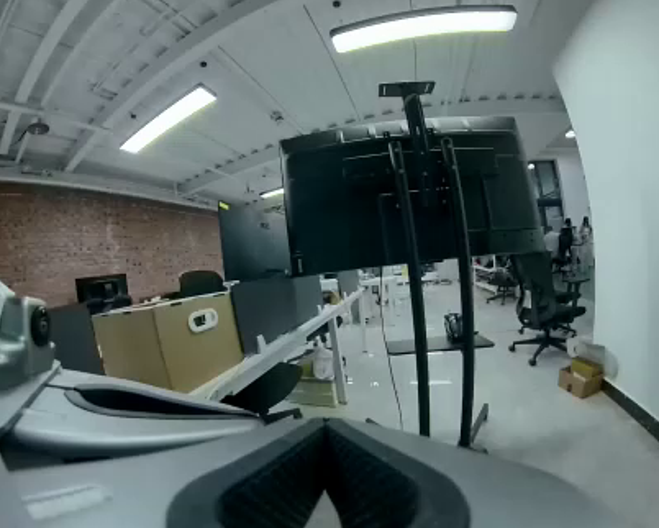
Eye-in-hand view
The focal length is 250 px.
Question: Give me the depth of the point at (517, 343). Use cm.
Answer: 202.5 cm

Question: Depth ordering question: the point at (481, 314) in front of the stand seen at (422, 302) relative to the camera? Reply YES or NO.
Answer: NO

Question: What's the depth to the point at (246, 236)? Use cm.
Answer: 104.5 cm

